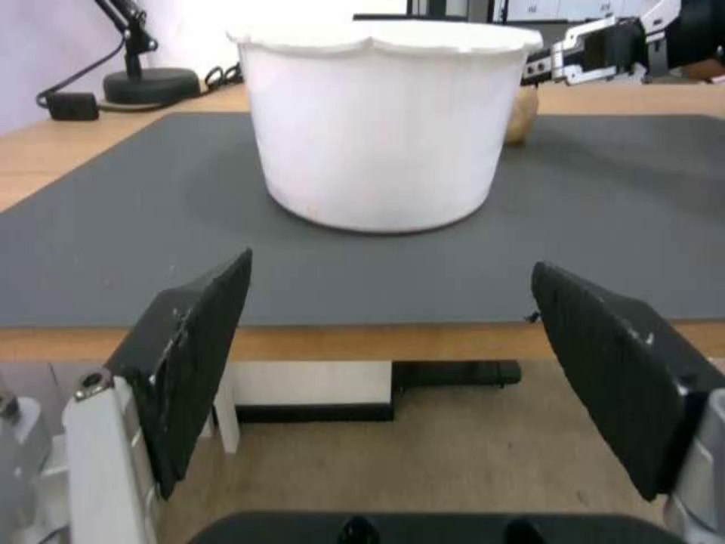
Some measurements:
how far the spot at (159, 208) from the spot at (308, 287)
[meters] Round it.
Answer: Roughly 0.15 m in a straight line.
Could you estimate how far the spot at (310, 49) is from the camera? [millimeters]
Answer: Maybe 200 mm.
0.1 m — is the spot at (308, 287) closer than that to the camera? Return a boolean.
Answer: False
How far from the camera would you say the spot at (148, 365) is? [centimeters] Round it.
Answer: 8 cm.
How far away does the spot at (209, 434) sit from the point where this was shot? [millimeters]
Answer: Depth: 1088 mm.
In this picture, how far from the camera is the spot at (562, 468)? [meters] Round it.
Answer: Maybe 1.01 m.
